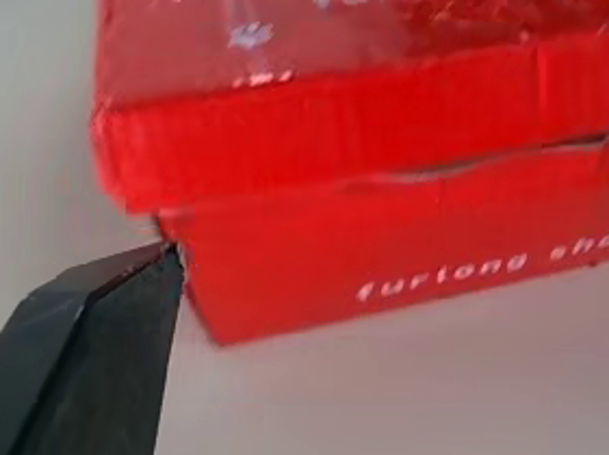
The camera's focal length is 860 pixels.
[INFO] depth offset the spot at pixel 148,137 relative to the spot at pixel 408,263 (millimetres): -47
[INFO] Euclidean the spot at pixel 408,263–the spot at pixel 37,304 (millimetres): 154
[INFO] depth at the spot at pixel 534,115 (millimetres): 190
